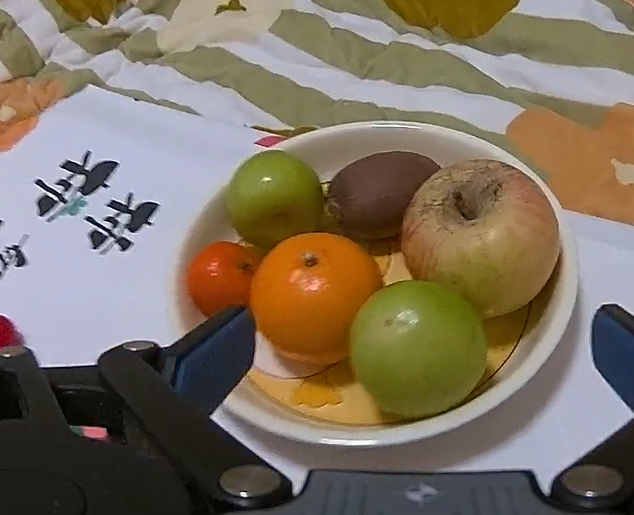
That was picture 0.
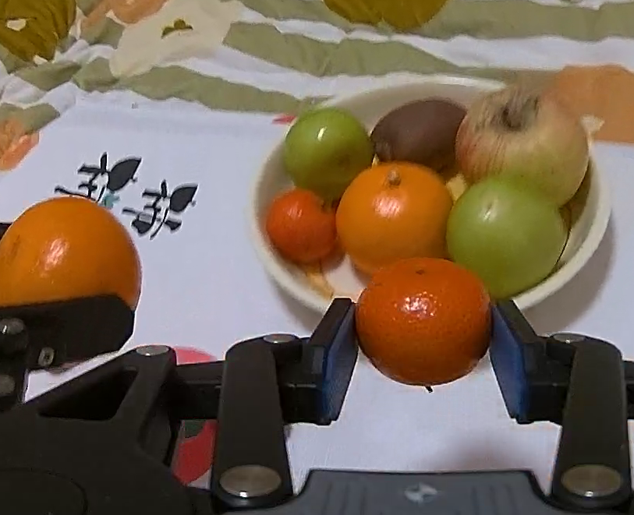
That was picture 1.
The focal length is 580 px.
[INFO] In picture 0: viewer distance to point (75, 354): 0.306 m
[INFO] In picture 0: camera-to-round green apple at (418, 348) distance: 0.208 m
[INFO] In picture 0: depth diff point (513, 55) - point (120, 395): 0.631 m
